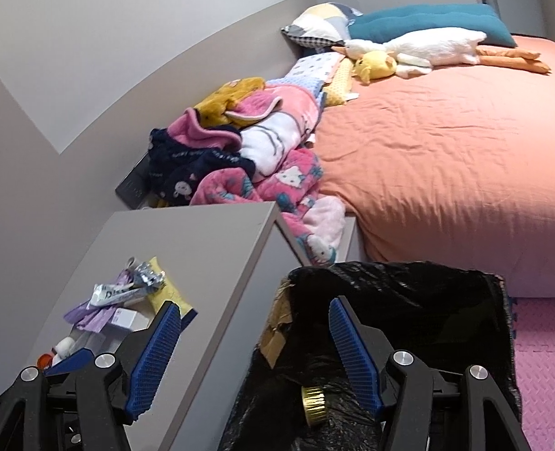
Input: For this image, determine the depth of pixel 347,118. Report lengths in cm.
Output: Roughly 100.0 centimetres.
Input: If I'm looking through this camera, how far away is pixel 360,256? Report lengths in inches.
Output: Estimated at 30.7 inches.
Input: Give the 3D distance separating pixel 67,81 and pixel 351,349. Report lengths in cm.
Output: About 80.0 centimetres, straight-line.
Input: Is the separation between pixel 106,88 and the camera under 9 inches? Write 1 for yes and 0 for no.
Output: 0
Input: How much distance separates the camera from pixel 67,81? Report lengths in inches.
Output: 19.3 inches from the camera.
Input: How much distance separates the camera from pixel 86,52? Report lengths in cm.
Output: 51.6 centimetres, roughly.
